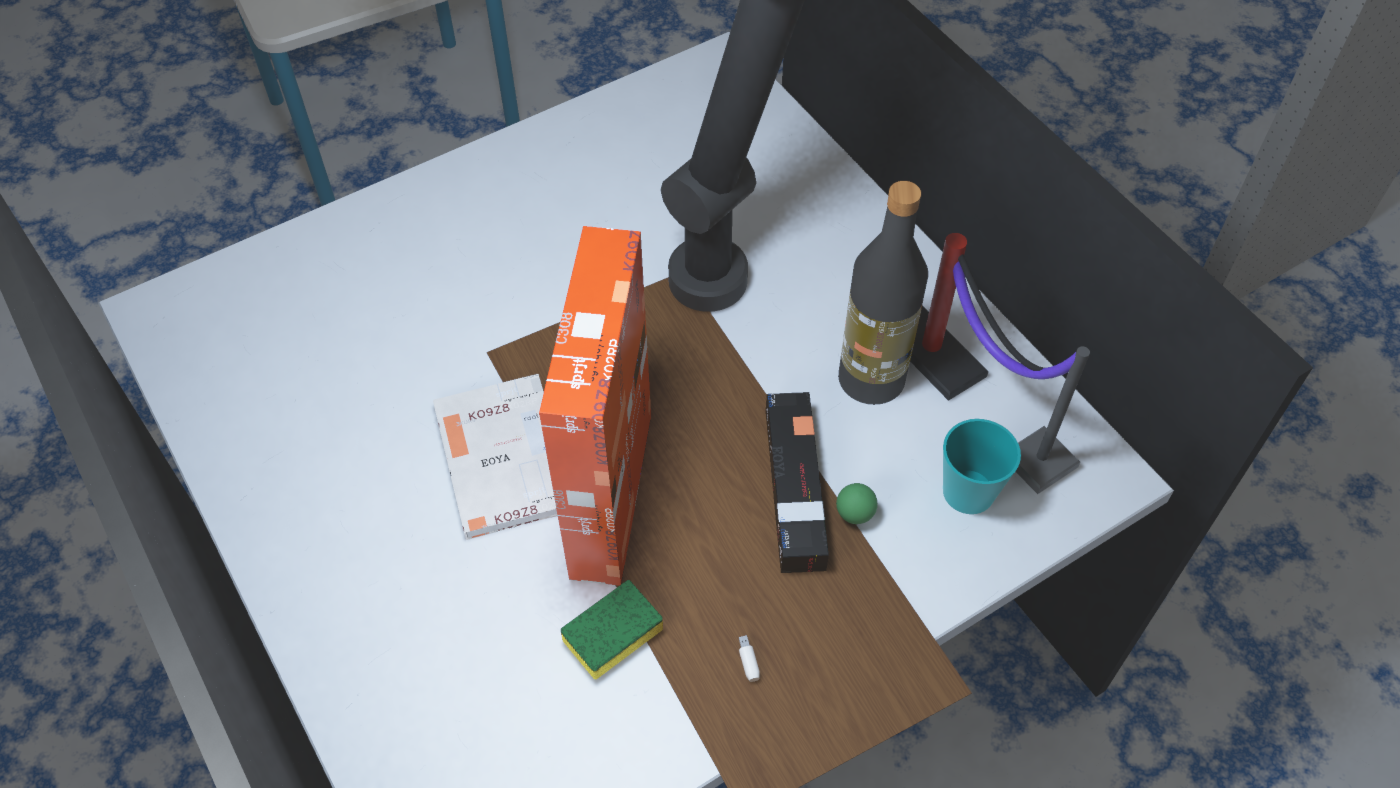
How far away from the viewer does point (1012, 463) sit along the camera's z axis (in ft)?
4.493

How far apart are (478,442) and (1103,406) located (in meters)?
0.771

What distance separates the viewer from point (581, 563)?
1333 millimetres

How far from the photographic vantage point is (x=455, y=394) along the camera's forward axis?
1.479 metres

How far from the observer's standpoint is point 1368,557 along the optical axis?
216.3 cm

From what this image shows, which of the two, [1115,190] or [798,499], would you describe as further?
[1115,190]

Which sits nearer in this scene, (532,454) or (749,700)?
(749,700)

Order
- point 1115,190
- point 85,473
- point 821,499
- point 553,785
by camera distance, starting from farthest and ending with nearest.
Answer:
point 1115,190, point 821,499, point 553,785, point 85,473

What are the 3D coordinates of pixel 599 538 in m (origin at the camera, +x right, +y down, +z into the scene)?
(-0.096, 0.139, 1.285)

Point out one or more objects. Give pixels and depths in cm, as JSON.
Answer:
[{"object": "plug", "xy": [748, 659], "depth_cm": 130.5}]

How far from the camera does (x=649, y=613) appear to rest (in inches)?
51.86

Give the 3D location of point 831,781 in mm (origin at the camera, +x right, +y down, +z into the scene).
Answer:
(192, 566, 1956)

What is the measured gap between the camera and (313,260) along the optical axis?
5.288 ft

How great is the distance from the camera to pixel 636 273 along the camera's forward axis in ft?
4.034

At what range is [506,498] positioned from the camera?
1404 mm

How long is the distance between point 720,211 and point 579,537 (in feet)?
1.270

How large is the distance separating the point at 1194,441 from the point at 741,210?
599mm

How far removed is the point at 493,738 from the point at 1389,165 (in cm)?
195.6
